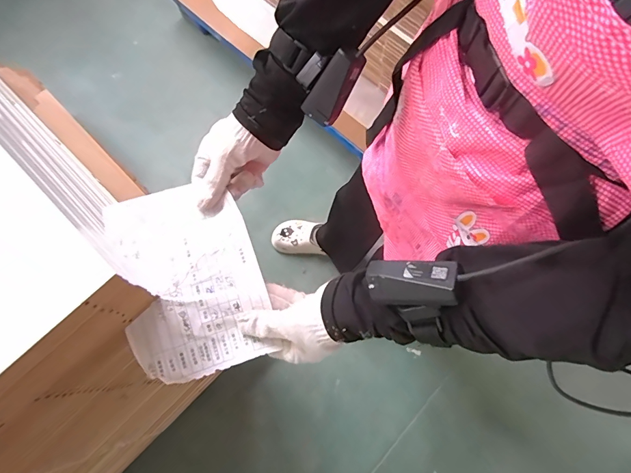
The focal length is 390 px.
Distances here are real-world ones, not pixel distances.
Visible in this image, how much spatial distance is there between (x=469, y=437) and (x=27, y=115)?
133.4cm

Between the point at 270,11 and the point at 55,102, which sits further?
the point at 270,11

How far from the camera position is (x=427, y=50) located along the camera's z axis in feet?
1.167

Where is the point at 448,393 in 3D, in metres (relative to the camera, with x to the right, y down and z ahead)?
(0.370, 0.438, 1.079)

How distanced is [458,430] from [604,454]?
0.366 m

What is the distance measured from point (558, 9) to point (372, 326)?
26.3cm

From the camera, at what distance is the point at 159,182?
138.8 cm

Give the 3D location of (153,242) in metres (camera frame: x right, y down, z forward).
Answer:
(-0.176, 0.007, 0.419)

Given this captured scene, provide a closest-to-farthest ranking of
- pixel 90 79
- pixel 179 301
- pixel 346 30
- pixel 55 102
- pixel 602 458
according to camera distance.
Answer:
pixel 346 30
pixel 179 301
pixel 602 458
pixel 55 102
pixel 90 79

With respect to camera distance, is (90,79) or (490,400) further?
(90,79)

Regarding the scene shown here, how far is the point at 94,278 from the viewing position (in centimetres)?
167.2

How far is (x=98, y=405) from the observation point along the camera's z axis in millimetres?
488

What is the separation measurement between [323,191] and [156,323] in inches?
36.62

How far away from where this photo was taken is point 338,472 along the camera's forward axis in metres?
0.977

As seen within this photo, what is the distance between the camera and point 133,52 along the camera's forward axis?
1547 millimetres

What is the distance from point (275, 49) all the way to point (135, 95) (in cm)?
135.0

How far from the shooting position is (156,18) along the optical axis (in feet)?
5.224

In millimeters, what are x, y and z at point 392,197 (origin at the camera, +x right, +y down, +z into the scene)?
(104, -53, 522)

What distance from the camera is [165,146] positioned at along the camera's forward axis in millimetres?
1433

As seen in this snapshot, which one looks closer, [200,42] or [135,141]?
[135,141]

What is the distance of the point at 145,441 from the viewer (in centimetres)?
87.1

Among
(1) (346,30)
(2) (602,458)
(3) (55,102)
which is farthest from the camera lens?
(3) (55,102)

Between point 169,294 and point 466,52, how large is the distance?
356 mm
